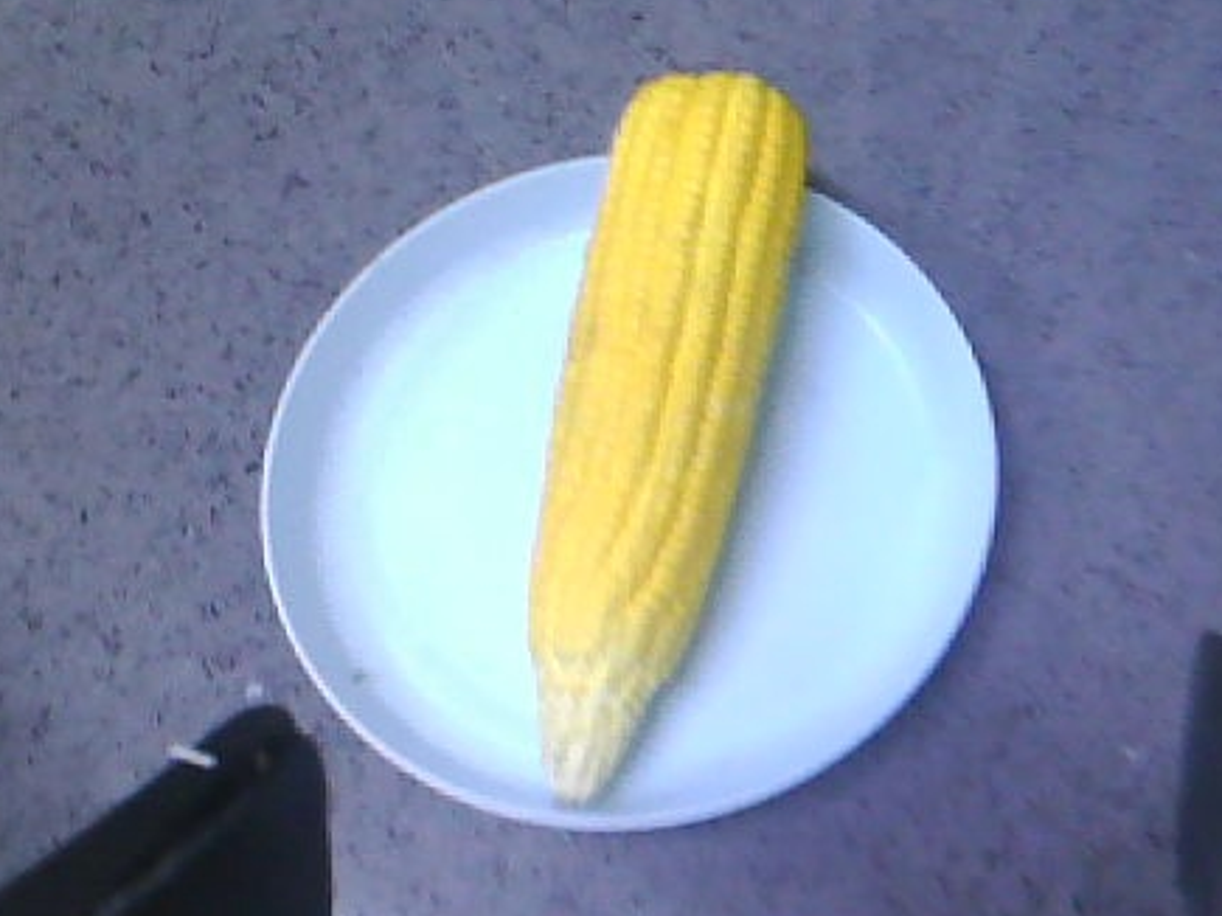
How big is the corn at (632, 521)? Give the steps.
True size ≈ 17.6 cm
Endpoints: (571, 803), (729, 75)
Size in the image = √((729 − 571)² + (803 − 75)²) = 745 px
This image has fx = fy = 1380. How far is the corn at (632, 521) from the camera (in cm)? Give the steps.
Depth = focal length × true size / size in the image = 1380 × 17.6 / 745 = 32.6 cm
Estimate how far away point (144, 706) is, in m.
0.34
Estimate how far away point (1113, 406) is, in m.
0.37
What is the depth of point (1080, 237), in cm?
38.6
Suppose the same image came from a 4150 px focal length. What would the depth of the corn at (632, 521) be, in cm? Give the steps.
Depth = focal length × true size / size in the image = 4150 × 17.6 / 745 = 98.0 cm
